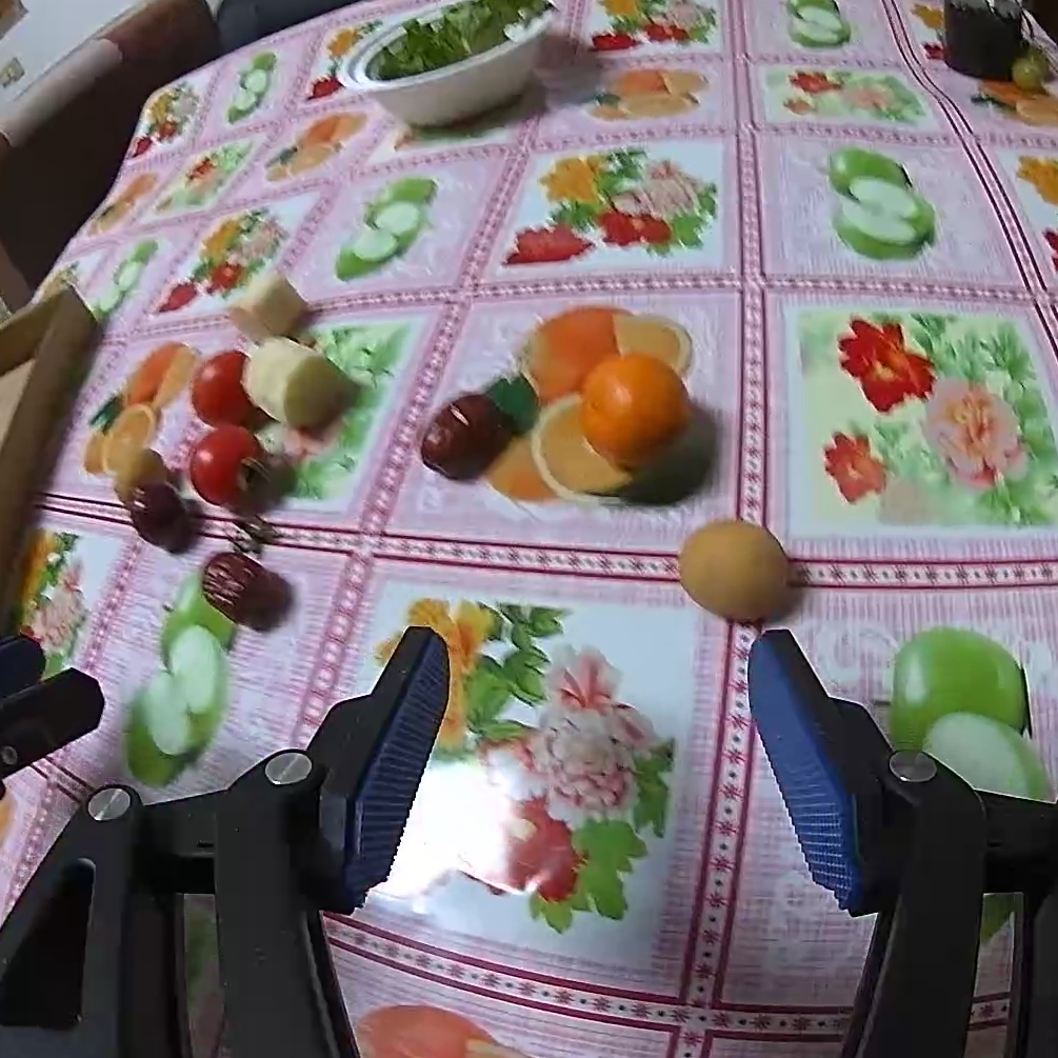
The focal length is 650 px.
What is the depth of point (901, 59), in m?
0.345
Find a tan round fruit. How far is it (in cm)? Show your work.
Pixel: (736, 569)
Edges: (679, 571), (790, 571)
Size in the image = 790 - 679 = 111 px
Actual size: about 2.9 cm
Depth = focal length * actual size / size in the image = 650 * 2.9 / 111 = 17.0 cm
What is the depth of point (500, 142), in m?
0.343
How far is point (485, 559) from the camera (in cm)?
19.7
